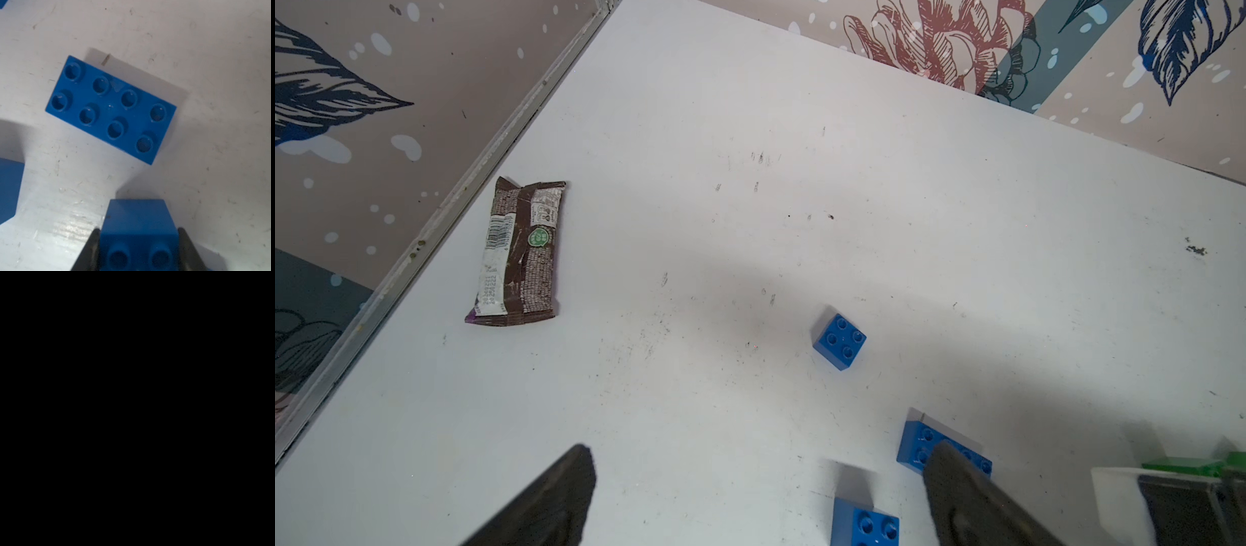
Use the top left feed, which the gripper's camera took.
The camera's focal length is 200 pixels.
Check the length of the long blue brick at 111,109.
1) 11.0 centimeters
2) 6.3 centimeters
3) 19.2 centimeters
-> 2
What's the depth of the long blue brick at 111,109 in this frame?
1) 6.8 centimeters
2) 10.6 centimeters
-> 2
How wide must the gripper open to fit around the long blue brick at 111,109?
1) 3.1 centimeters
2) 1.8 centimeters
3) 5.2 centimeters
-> 1
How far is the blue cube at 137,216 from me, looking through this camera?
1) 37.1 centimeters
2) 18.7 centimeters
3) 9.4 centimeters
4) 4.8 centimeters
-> 3
